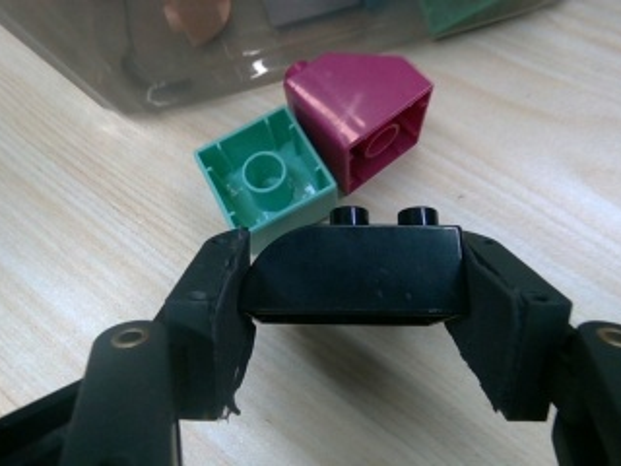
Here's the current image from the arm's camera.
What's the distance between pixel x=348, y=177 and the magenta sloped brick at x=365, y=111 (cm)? 2.1 centimetres
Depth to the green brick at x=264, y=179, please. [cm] 13.0 centimetres
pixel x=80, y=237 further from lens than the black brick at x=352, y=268 yes
